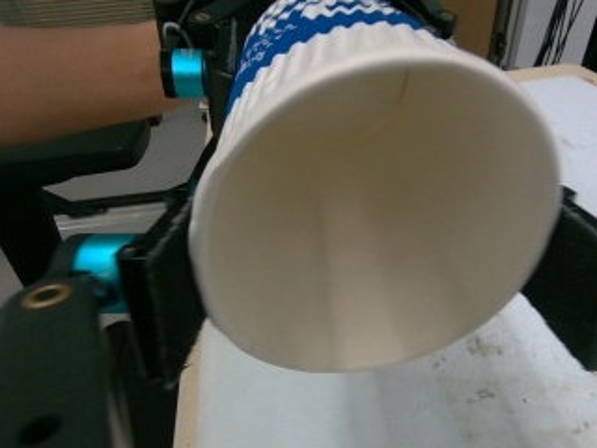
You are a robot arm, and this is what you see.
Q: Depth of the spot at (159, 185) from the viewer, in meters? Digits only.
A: 1.713
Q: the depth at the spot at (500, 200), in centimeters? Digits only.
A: 9.4
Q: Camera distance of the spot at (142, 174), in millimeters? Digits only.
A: 1801
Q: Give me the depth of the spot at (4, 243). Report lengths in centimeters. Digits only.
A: 44.0
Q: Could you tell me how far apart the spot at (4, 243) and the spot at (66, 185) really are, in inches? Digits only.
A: 60.4
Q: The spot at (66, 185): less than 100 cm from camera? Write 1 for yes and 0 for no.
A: 0
